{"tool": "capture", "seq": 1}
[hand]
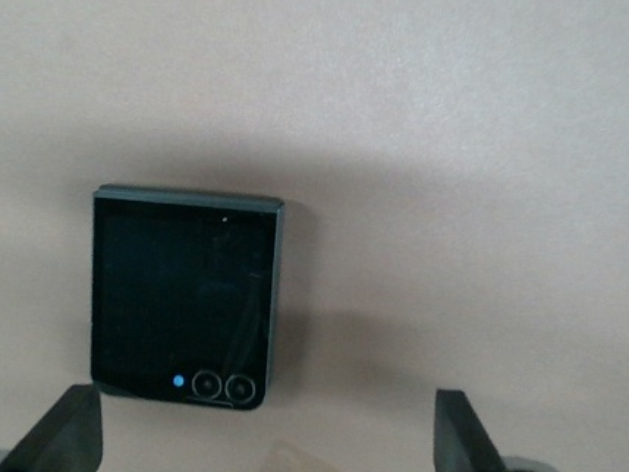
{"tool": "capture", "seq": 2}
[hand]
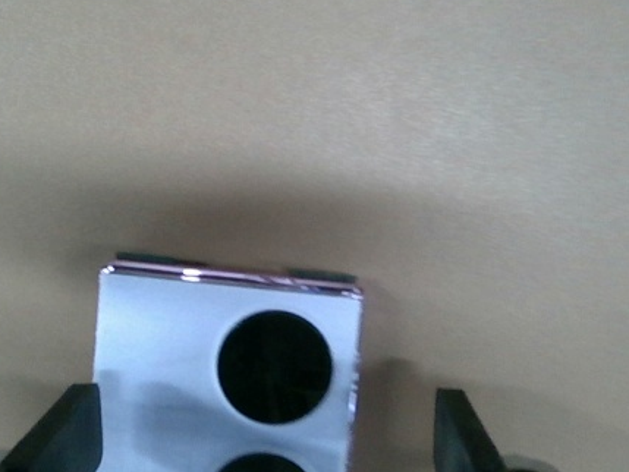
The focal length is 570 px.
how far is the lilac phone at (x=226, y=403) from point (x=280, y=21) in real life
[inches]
4
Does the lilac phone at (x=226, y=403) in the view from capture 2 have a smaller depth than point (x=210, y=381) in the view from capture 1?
yes
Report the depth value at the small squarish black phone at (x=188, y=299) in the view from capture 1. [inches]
9
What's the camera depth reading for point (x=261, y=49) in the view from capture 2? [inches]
7
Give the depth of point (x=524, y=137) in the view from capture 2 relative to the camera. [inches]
7
